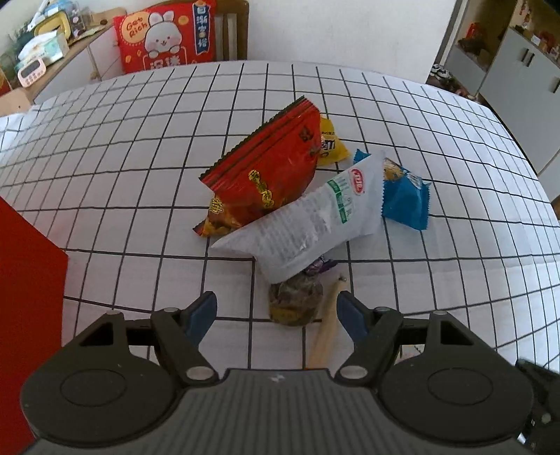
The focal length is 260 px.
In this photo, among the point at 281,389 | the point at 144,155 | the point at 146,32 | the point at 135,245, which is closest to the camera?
the point at 281,389

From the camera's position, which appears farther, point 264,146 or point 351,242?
point 351,242

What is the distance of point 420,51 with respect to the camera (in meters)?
0.795

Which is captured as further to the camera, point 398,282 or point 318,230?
point 398,282

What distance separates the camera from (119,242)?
0.203 metres

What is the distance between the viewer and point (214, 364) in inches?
6.43

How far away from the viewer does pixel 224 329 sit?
176 mm

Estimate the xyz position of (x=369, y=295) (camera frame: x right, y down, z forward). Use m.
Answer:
(0.072, 0.049, 0.191)

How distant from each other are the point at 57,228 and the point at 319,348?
279mm

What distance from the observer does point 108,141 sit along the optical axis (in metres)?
0.264

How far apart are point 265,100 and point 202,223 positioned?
0.187 metres

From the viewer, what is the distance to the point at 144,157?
9.83 inches

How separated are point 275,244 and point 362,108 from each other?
252 mm

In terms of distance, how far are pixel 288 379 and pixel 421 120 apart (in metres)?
0.372

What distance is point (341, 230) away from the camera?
0.563 feet

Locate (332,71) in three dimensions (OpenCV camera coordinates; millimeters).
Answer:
(88, -253, 348)

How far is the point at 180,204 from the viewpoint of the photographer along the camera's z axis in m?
0.224

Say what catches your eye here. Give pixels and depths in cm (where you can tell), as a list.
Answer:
- cream stick (327,332): 17.2 cm
- brown-filled clear packet (296,302)
- red box (27,280)
- red bag (265,174): 14.9 cm
- blue pack (402,195): 20.0 cm
- yellow packet (331,143): 23.7 cm
